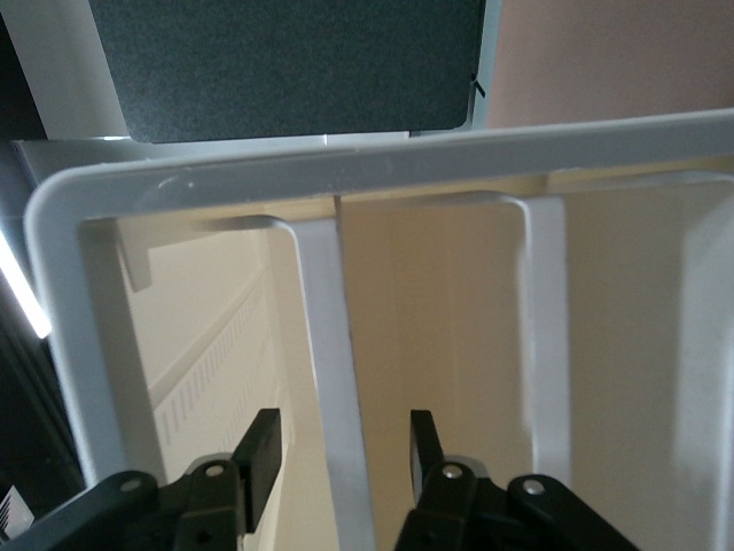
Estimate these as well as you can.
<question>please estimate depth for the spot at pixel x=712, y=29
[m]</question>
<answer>~0.247 m.</answer>
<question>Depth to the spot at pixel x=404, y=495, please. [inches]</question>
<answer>~7.7 in.</answer>
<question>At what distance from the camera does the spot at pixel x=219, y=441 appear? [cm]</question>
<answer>~21.7 cm.</answer>
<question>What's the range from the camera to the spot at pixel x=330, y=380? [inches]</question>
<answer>~5.0 in.</answer>
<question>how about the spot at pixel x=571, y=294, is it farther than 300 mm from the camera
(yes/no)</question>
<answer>No.</answer>
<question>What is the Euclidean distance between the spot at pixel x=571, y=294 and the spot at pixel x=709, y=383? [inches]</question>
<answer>~2.8 in.</answer>
